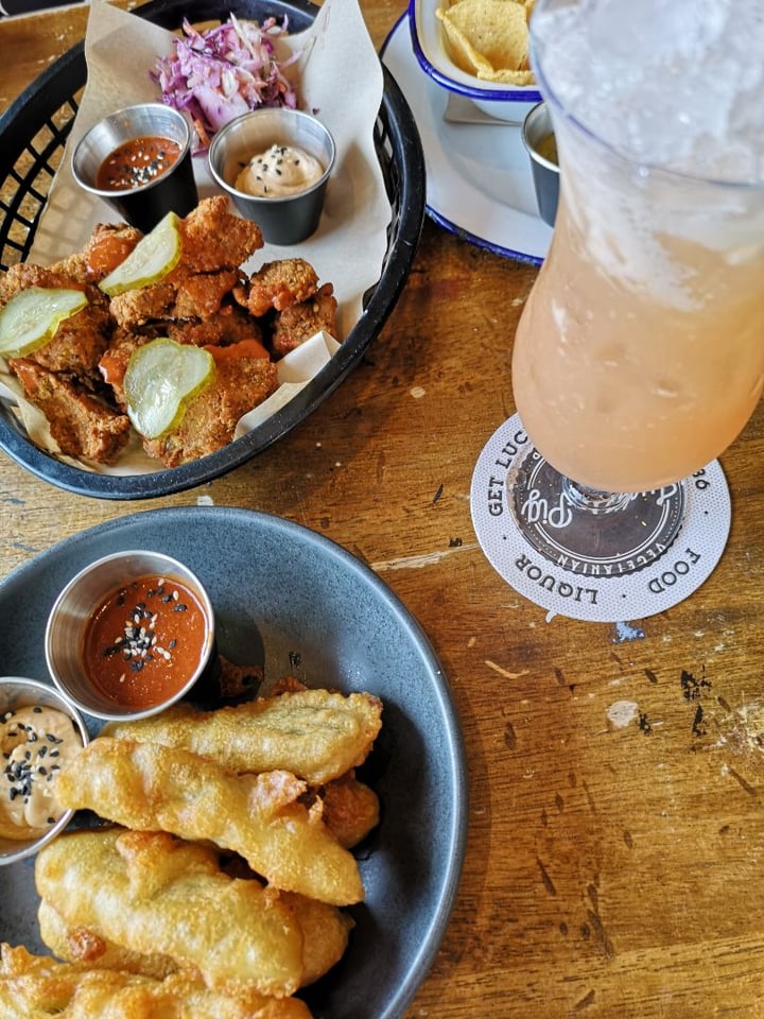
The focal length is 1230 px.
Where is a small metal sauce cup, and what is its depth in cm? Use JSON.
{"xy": [81, 616], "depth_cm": 46.1}
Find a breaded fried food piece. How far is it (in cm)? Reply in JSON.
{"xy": [214, 813], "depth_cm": 40.5}
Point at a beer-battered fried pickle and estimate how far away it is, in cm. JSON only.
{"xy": [156, 966], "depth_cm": 40.9}
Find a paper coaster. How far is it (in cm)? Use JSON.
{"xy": [591, 570], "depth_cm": 48.1}
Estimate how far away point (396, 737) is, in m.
0.442
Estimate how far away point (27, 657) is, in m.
0.477
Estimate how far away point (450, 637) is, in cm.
47.5
